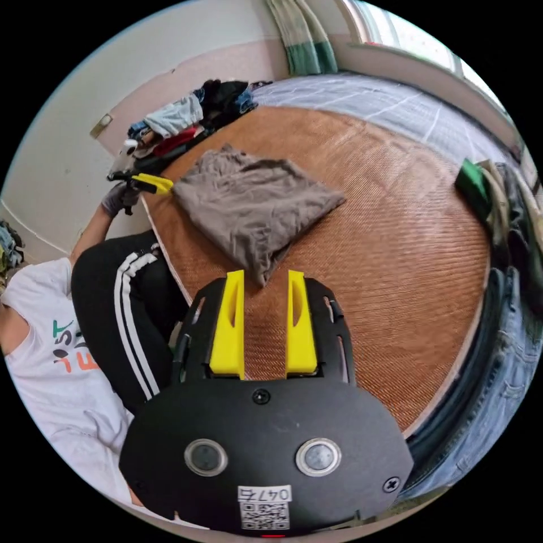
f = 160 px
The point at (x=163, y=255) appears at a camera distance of 42.0 cm.
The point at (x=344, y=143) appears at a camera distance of 33.4 cm.
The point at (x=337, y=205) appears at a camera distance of 28.5 cm.
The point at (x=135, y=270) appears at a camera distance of 32.0 cm.
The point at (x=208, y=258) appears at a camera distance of 33.2 cm.
